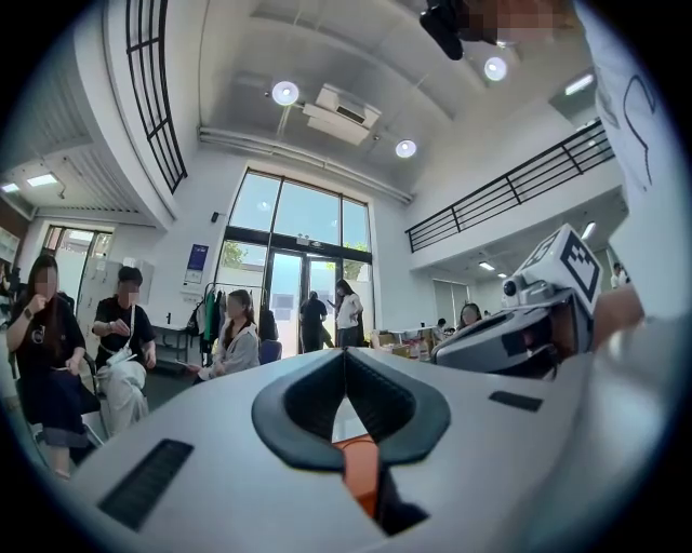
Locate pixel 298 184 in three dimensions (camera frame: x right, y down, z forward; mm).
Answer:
(-1170, -2274, 3812)

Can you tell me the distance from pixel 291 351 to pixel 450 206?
493.0cm

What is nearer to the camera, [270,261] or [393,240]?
[270,261]

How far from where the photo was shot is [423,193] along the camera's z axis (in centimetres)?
440.0

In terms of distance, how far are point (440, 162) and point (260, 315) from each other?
234.37 inches

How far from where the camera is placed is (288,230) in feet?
11.19

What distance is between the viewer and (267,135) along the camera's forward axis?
10.605 ft

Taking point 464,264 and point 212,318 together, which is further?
point 464,264

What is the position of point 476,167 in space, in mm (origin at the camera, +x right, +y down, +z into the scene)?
(3234, -2574, 2940)

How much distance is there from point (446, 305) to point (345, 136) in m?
6.05

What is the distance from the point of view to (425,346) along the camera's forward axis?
3.29 metres

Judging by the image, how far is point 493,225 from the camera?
2682 millimetres

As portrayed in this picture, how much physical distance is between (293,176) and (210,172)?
6.376 ft

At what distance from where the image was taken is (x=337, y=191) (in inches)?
166.97

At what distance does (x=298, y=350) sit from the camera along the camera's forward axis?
2.93 meters

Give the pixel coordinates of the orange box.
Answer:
(356, 475)

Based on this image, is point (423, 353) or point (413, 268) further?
point (413, 268)

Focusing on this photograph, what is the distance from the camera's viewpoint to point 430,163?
4072mm
